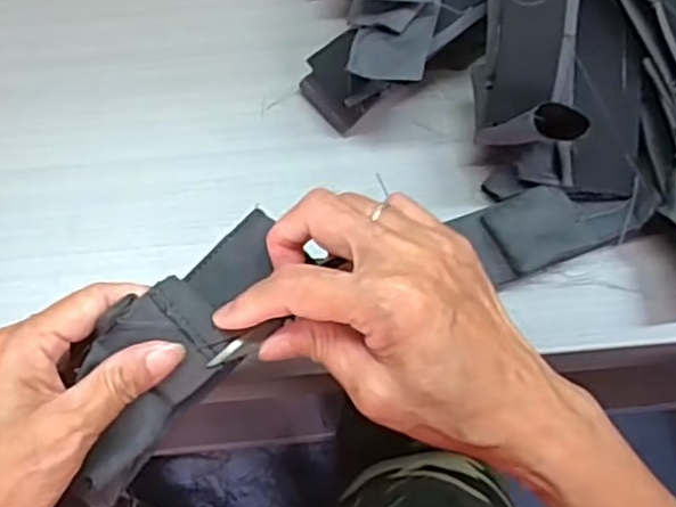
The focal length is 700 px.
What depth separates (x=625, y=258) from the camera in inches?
17.93

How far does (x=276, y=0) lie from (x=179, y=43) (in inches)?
3.02

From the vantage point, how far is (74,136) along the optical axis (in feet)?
1.48

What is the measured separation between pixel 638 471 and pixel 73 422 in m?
0.22

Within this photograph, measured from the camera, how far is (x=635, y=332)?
450 millimetres

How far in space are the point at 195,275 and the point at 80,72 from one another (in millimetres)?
233

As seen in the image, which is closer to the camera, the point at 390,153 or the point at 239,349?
the point at 239,349

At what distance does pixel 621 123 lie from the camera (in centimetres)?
45.3

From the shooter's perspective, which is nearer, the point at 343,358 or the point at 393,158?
the point at 343,358

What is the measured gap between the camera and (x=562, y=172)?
446 mm

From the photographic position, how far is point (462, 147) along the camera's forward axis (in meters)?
0.46

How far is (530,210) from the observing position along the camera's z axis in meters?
0.43

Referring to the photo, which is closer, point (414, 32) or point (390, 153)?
point (414, 32)

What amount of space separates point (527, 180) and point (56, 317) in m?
0.29

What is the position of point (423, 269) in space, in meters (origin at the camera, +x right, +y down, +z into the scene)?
(0.031, 0.005, 0.281)

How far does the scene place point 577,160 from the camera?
0.45 m

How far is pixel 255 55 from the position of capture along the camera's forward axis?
472 mm

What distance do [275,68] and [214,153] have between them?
7.4 cm

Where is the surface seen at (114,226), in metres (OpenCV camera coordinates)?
(-0.141, -0.018, 0.424)

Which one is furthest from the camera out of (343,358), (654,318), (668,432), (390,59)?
(668,432)

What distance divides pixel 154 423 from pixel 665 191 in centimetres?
31.8

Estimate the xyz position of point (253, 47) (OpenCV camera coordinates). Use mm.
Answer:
(-60, -146, 475)

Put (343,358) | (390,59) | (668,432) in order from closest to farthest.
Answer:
(343,358), (390,59), (668,432)
